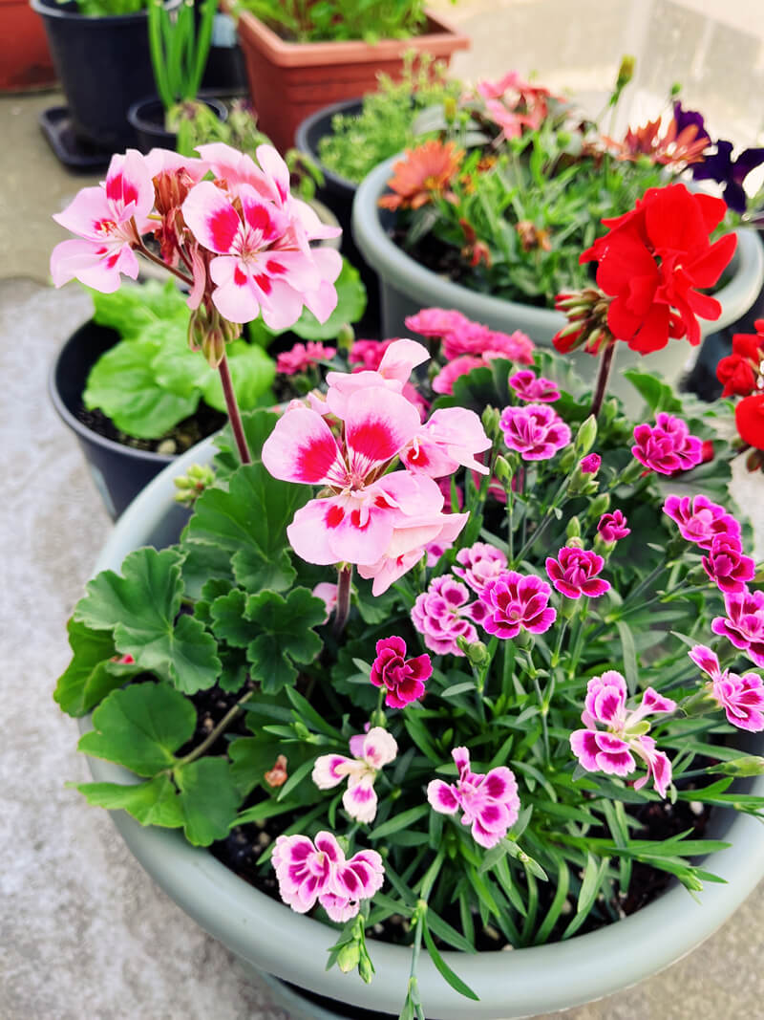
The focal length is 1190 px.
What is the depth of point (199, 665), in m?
0.594
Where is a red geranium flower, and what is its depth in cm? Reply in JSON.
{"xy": [662, 267], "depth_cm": 54.8}
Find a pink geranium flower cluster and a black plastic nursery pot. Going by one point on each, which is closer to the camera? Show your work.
Pink geranium flower cluster: at (206, 232), depth ≈ 51.2 cm
Black plastic nursery pot: at (341, 199), depth ≈ 108.3 cm
Depths: 51.2 < 108.3
Answer: pink geranium flower cluster
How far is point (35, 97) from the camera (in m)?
1.560
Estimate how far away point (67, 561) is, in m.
0.917
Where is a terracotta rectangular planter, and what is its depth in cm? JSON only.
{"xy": [323, 71], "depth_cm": 116.5}
